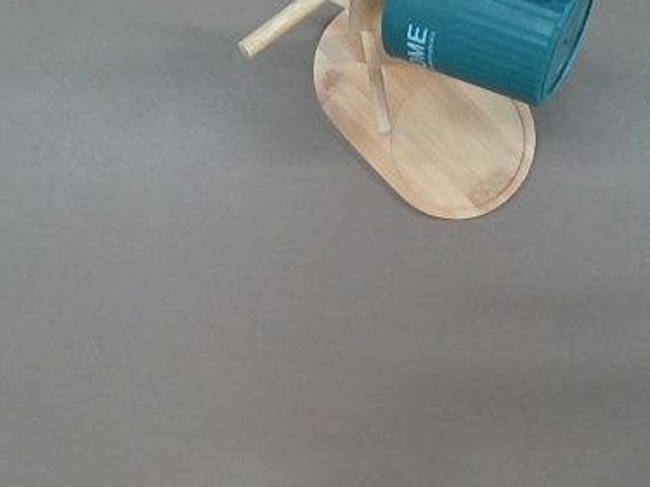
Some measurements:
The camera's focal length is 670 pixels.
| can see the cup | true |
